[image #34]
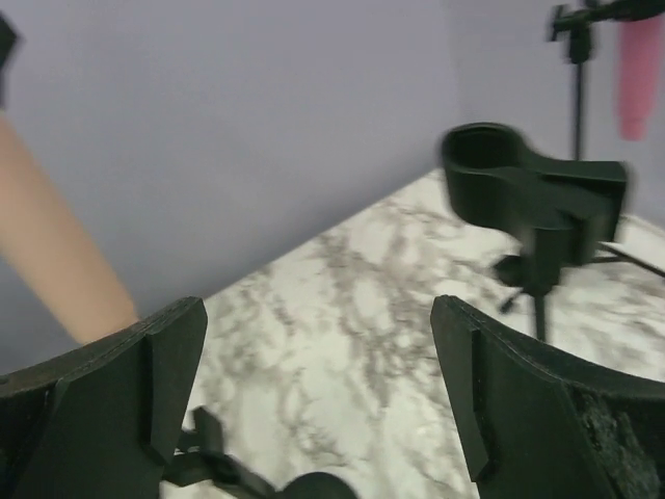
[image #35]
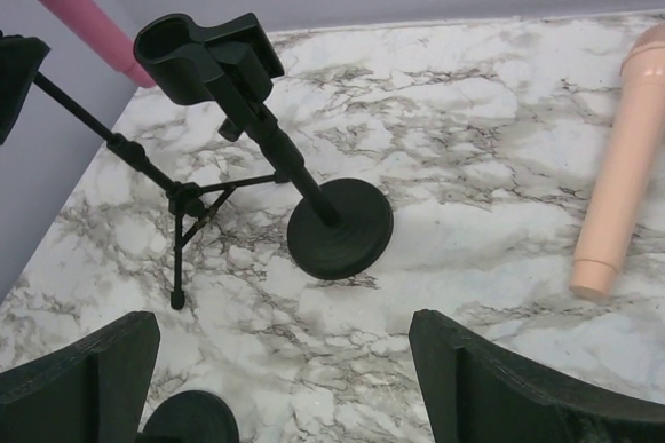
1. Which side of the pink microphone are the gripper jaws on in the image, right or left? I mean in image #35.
right
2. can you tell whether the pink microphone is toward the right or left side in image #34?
right
